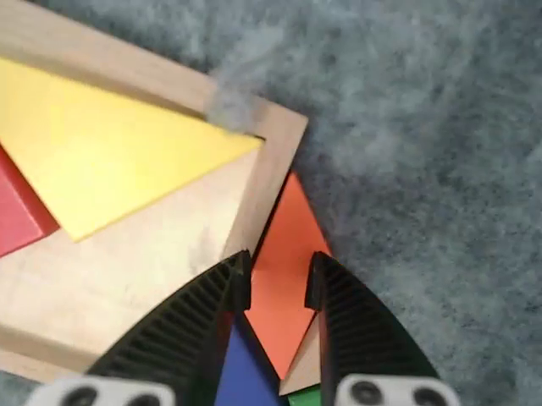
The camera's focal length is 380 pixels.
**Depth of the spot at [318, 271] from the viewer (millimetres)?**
~113 mm

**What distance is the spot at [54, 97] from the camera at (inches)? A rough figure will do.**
~4 in

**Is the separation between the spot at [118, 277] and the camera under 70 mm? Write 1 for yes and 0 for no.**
0

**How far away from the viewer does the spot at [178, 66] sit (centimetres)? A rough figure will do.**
~11 cm

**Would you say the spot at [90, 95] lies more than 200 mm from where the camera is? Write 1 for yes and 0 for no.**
0

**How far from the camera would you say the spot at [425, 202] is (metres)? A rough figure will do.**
~0.13 m

